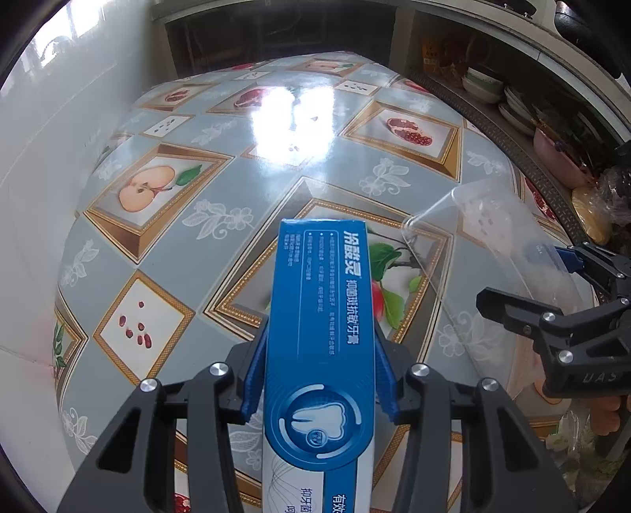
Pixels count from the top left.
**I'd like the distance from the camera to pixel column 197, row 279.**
The camera is 15.0 centimetres from pixel column 197, row 279.

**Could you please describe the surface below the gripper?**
It is a shiny surface with a grey-blue pattern of fruit pictures, white flowers and diamond-shaped frames.

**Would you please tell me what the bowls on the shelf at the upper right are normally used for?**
They are normally used for holding or serving food.

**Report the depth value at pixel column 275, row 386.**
It's about 9.0 centimetres away.

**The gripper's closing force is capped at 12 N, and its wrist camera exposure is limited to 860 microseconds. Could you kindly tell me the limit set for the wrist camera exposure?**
860 microseconds

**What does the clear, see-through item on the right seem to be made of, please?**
Clear plastic

